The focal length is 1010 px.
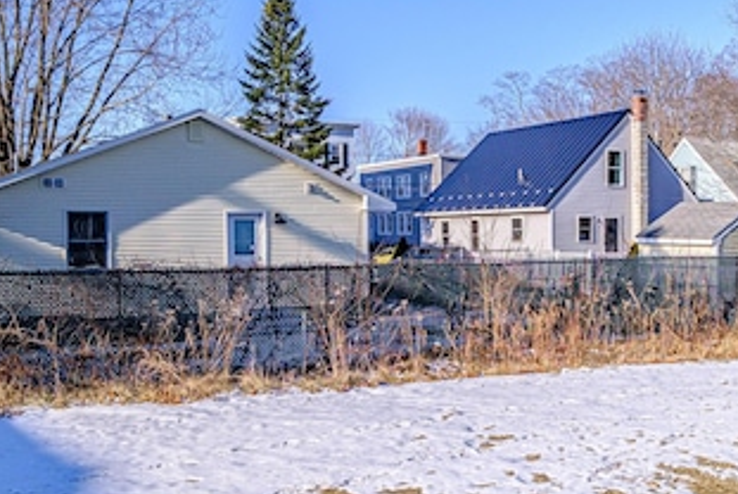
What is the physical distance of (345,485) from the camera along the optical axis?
281 inches

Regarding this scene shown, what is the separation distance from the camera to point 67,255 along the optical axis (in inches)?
782

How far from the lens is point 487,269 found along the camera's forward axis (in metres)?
13.7

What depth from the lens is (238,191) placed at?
20987mm

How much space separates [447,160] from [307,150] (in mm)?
7391

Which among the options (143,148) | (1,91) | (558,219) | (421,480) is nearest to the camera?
(421,480)

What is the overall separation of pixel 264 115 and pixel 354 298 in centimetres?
3092

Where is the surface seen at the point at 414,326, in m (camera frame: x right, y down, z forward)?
(0.58, 1.02, 12.92)

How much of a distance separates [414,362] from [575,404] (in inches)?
113

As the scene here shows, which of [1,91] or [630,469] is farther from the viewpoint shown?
[1,91]

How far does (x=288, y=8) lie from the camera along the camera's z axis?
4409 cm

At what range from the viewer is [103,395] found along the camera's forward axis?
10869 mm

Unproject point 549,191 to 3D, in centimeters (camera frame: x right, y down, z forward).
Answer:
(550, -171, 3060)

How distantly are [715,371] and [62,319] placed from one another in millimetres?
7915

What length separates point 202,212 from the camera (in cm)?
2079

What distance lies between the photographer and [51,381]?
11.3 meters

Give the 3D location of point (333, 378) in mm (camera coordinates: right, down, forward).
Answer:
(-392, 1504, 11612)

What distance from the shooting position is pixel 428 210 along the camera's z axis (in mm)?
35098

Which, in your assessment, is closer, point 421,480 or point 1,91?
point 421,480

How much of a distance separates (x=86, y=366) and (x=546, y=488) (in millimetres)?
6438

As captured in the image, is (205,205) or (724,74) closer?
(205,205)

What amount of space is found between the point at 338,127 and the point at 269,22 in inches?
197

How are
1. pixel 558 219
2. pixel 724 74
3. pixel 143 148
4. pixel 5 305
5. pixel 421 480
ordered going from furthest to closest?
pixel 724 74, pixel 558 219, pixel 143 148, pixel 5 305, pixel 421 480
